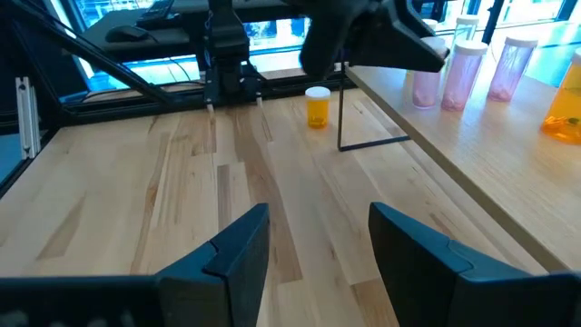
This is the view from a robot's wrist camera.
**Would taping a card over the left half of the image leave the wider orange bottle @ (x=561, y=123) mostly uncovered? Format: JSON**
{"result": "yes"}

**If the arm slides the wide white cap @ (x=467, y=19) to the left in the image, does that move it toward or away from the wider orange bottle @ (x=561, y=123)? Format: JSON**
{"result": "away from"}

